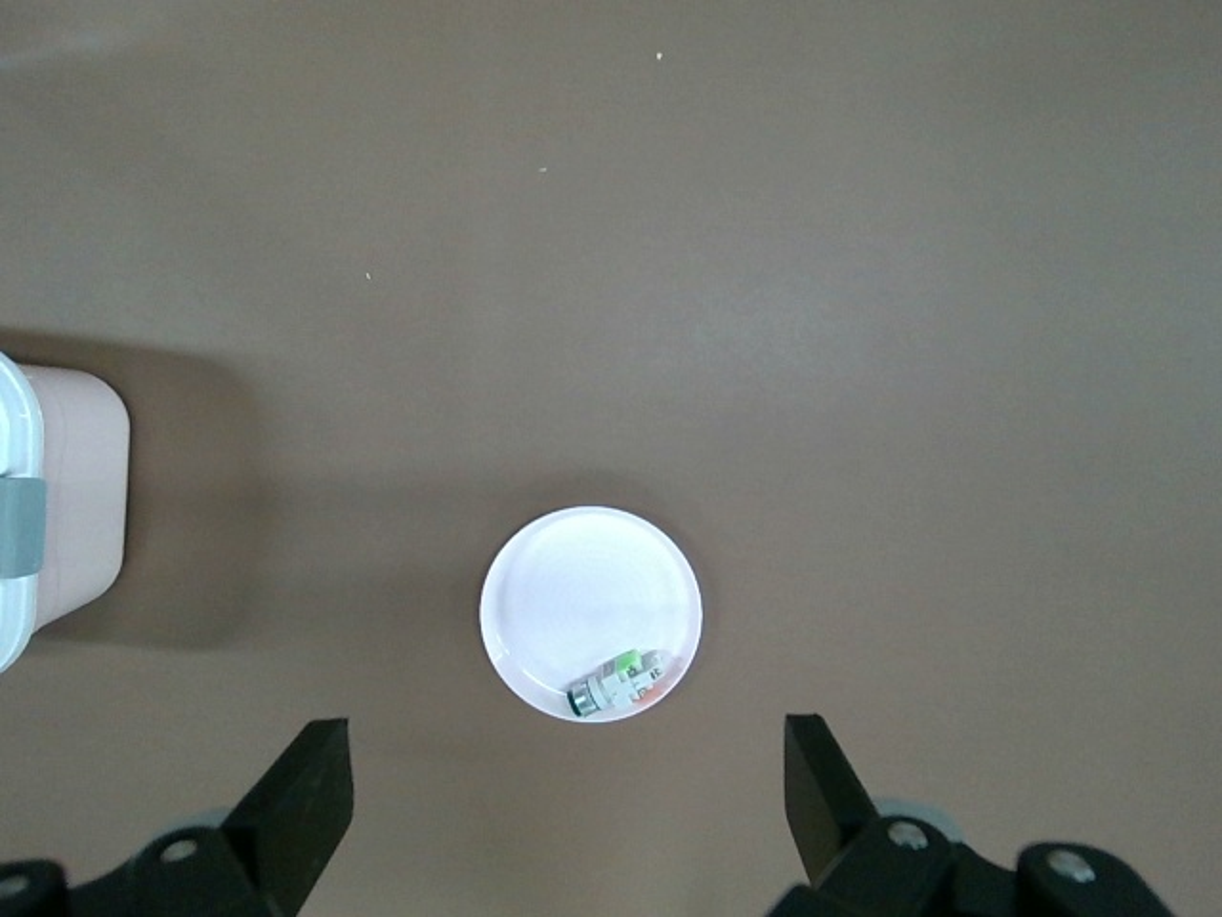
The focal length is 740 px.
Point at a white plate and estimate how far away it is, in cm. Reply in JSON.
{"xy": [587, 587], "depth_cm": 62.6}
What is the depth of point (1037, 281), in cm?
59.9
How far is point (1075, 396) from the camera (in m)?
0.61
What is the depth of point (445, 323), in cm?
60.8
